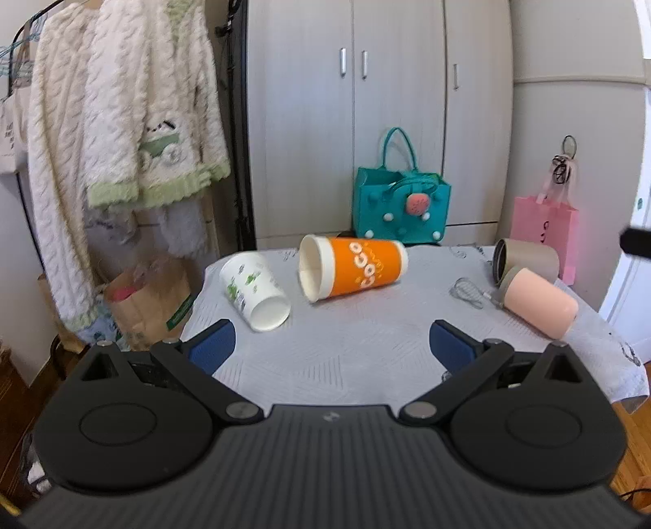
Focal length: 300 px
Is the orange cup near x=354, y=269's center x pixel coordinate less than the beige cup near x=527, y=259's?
yes
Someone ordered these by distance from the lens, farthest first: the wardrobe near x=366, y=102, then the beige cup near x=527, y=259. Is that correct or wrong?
correct
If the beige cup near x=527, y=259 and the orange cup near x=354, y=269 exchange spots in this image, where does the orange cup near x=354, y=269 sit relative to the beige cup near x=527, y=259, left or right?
right
